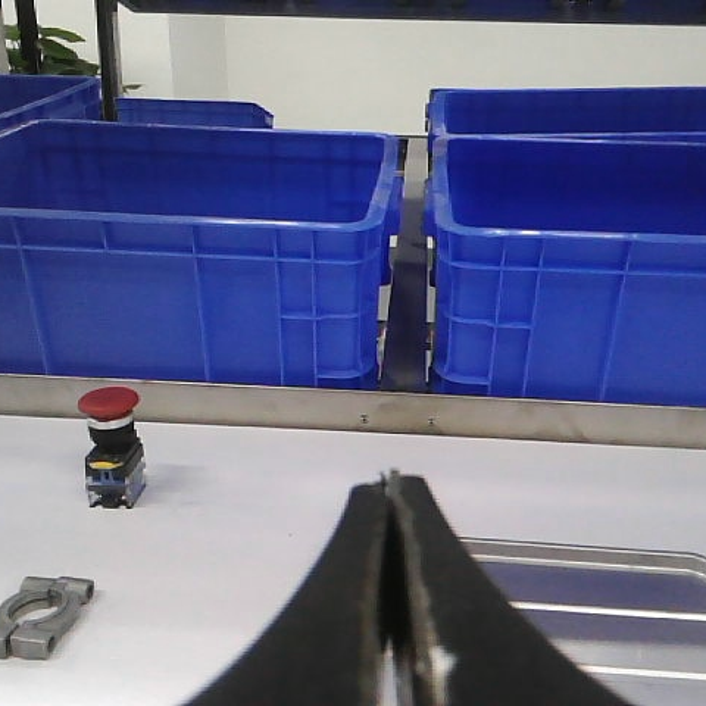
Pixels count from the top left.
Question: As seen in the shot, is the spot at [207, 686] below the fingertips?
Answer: Yes.

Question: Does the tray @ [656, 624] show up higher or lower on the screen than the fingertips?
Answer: The tray @ [656, 624] is lower in the picture.

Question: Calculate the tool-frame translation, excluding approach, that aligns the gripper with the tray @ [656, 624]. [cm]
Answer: It's 14.9 centimeters right and 21.7 centimeters down in the gripper's frame.

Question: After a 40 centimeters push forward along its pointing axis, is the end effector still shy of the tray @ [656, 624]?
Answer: No.

